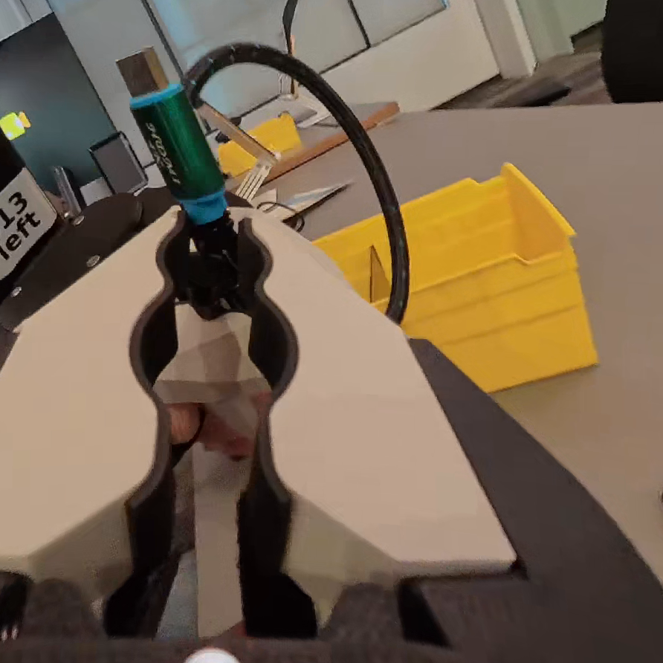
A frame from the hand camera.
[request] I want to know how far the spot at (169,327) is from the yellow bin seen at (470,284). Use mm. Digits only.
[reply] 342
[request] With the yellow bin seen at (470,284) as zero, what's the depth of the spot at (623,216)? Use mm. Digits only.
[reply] 222
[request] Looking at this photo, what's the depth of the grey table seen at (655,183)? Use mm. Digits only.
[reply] 685
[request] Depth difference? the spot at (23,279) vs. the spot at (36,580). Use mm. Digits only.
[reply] 164
